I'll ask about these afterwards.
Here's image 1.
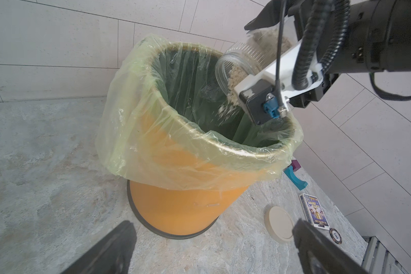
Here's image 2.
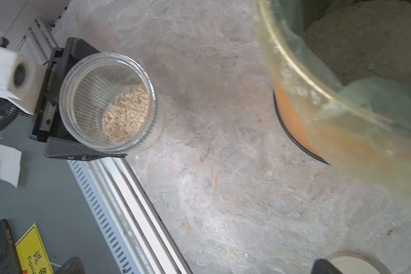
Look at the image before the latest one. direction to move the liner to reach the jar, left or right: right
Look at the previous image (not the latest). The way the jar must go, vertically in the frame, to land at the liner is down.
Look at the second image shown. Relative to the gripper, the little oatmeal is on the left.
